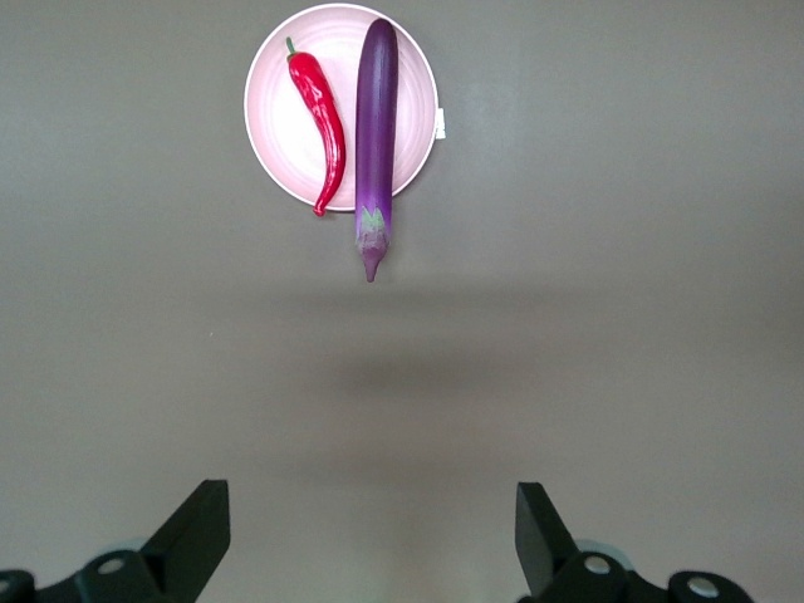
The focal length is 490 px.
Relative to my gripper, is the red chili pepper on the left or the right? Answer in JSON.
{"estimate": "left"}
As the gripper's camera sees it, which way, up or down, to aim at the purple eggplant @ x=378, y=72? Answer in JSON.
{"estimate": "up"}
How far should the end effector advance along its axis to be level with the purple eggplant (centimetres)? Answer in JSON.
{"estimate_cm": 32.0}
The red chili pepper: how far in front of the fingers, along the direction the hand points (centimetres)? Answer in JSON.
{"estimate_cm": 34.3}
